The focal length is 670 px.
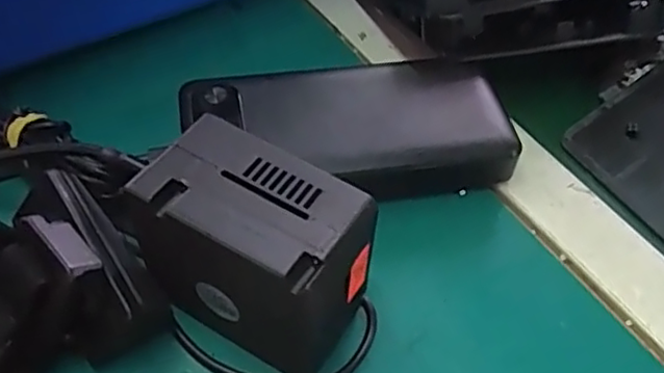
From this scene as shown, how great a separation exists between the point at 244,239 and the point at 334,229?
0.029 m

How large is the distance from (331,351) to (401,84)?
14.1 centimetres

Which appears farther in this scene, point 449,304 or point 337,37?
point 337,37

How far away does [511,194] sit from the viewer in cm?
32.5

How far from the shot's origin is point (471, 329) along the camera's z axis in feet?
0.912

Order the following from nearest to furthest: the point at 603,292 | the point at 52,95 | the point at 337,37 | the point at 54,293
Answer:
the point at 54,293 < the point at 603,292 < the point at 52,95 < the point at 337,37

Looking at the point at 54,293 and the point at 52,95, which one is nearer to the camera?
the point at 54,293

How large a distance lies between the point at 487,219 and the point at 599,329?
7.0 centimetres

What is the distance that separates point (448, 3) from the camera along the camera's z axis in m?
0.342

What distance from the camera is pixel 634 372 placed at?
27.0 cm

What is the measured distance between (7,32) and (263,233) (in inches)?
7.67

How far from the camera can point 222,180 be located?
8.98 inches

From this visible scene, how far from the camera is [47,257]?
0.760ft

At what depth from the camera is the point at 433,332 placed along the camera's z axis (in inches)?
10.78

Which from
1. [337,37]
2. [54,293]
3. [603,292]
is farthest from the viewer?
[337,37]

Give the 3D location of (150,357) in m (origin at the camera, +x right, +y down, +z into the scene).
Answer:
(-0.071, 0.067, 0.265)

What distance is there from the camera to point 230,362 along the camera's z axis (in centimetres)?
26.2

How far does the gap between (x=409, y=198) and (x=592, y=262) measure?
3.47 inches

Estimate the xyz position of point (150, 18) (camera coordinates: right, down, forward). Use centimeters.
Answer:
(-10.1, -9.4, 38.2)

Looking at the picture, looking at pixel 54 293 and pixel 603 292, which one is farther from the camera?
pixel 603 292

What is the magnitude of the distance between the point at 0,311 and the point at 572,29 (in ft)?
0.984

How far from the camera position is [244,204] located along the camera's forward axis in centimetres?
22.3

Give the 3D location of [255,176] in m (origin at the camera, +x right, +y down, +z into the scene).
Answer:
(-0.026, -0.004, 0.231)
